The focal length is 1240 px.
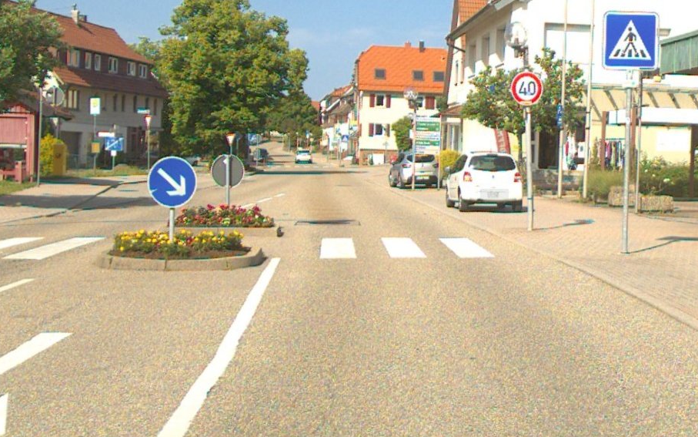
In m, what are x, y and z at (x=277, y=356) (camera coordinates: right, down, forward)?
(-0.52, 0.98, 9.44)

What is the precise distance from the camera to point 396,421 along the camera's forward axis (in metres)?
7.13

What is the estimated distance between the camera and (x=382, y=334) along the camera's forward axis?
10447mm

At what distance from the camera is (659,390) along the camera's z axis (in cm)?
794

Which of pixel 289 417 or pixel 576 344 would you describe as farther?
pixel 576 344

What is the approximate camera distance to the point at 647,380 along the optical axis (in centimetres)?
823

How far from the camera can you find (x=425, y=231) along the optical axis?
944 inches

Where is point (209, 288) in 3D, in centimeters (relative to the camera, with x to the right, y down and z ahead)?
(-151, 73, 1397)

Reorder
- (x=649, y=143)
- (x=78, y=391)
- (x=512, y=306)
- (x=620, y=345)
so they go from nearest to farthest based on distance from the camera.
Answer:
(x=78, y=391) → (x=620, y=345) → (x=512, y=306) → (x=649, y=143)

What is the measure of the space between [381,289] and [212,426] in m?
6.73

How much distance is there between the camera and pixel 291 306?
12.3 m

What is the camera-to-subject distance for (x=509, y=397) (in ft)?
25.3

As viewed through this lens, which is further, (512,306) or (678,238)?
(678,238)

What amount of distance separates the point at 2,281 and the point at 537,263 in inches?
265

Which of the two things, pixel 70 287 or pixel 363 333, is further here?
pixel 70 287

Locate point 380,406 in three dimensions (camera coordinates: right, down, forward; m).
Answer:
(0.19, 1.07, 7.55)

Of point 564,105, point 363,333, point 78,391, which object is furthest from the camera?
point 564,105

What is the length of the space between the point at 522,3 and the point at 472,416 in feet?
132

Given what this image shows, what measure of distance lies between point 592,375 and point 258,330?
10.8 feet

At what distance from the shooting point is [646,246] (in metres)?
19.2

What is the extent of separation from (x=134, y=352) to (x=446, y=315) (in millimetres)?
3142

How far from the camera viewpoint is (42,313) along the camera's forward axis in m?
11.9

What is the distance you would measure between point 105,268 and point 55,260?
181cm
